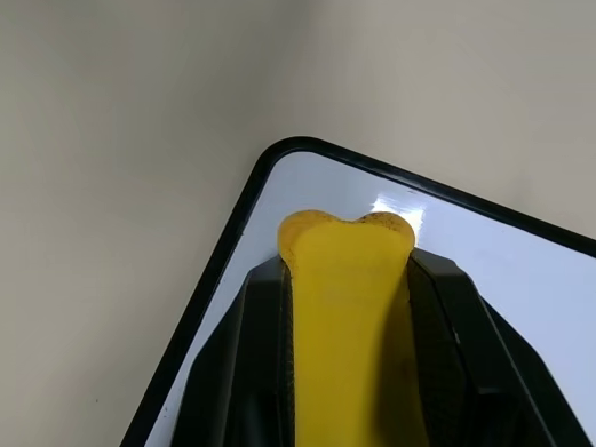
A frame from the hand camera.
Point (352, 428) is how far from the camera? Round it. -> I'd estimate 3 in.
Tell me the distance from the viewpoint to point (310, 318). Round it. -> Around 4 in.
Find the depth of point (437, 296). Round it. -> It's roughly 3 in from the lens.
In the actual world, point (437, 296) is how far from point (343, 412)? Round it. -> About 1 in, straight-line.
Range to point (397, 381)? Round it. -> Maybe 3 in.
Not the pixel distance, the real one: how far is point (310, 318) from point (281, 431)? Round it. -> I get 1 in.
